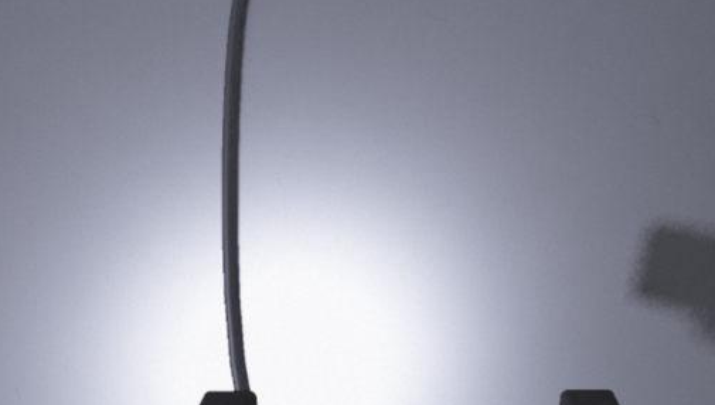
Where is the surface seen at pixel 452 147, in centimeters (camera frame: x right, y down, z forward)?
(3.8, -2.1, 28.6)

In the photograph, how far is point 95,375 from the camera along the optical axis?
31.7 cm

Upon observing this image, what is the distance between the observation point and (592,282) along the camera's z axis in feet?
0.88

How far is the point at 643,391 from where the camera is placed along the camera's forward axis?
0.26 m

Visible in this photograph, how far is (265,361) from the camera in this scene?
0.30m

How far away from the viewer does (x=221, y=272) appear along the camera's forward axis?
0.31 meters

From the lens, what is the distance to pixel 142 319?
12.35 inches

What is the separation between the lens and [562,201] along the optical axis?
0.897 ft

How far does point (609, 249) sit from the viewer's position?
26.8 centimetres

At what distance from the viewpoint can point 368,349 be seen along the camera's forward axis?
288mm
